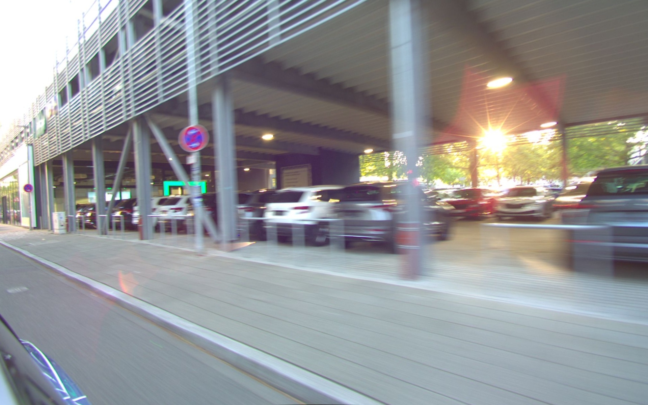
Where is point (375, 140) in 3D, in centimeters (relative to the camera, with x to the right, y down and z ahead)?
(399, -422, 2392)

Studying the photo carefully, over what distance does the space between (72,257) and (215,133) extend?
215 inches

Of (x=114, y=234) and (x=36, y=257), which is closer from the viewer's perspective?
(x=36, y=257)

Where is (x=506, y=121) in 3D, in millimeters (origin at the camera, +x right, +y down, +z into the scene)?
(10902, -4501, 19541)

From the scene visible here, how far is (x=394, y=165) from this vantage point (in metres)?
46.8

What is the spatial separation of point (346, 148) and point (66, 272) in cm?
2211

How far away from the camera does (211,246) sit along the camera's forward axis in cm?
983

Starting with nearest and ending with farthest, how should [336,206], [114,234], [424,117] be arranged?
1. [424,117]
2. [336,206]
3. [114,234]

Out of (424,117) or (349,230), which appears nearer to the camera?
(424,117)

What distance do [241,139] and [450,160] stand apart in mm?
33034

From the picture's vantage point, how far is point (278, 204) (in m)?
8.87

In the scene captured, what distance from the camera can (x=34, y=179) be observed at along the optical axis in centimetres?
2389

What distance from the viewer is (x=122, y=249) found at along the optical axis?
10.2 m

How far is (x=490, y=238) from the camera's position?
932 centimetres

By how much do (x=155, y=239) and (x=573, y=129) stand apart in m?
23.9

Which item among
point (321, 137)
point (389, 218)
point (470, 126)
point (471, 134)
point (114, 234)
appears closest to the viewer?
point (389, 218)

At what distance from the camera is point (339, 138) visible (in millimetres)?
20709

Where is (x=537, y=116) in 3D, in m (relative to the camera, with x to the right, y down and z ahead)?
(12.08, -4.56, 18.60)

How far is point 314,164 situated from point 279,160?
420 centimetres

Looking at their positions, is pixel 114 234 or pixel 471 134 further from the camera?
pixel 471 134

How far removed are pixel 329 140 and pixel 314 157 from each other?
4.11 m

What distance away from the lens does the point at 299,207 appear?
853cm

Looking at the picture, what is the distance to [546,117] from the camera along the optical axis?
16.4m
